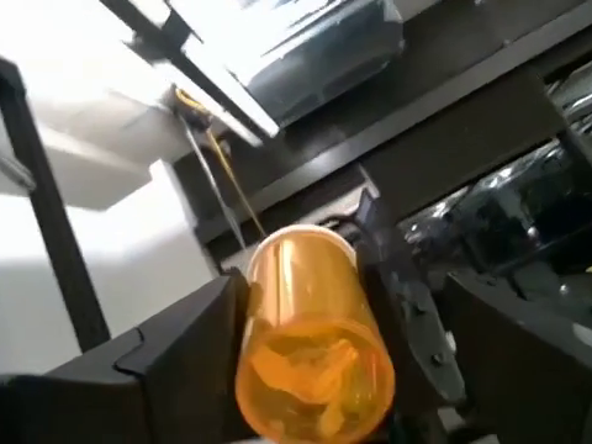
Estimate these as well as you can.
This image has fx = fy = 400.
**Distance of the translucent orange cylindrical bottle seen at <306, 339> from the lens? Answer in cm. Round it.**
10

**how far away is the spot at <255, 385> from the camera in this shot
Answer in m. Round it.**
0.10

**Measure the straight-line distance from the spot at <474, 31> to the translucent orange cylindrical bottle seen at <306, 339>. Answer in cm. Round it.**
388

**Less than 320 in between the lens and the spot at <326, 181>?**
yes

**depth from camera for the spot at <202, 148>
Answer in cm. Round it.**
396

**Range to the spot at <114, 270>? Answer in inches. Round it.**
142

